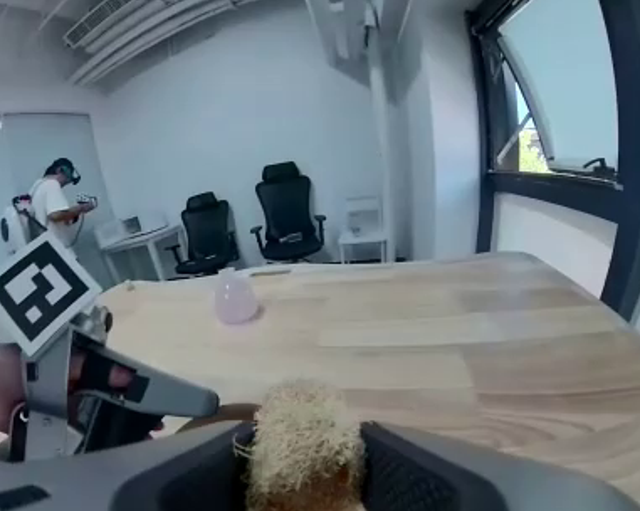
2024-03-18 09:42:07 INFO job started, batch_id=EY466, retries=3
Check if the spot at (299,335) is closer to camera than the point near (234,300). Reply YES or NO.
YES.
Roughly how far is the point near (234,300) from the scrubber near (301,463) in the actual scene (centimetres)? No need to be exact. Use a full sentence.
A string stretched from the point near (234,300) to the scrubber near (301,463) would measure 39cm.
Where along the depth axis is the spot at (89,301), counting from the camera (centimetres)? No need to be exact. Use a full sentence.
The distance between the lens and the spot at (89,301) is 13cm.
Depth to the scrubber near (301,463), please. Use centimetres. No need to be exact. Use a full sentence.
In this image, the depth of the scrubber near (301,463) is roughly 7cm.
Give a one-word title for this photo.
Workspace
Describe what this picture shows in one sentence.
A gripper holds a bristly tan object over a wooden table in a white-walled room with office chairs, an open window and a person in the background.
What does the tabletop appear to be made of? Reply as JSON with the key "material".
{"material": "wood"}
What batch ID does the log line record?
EY466
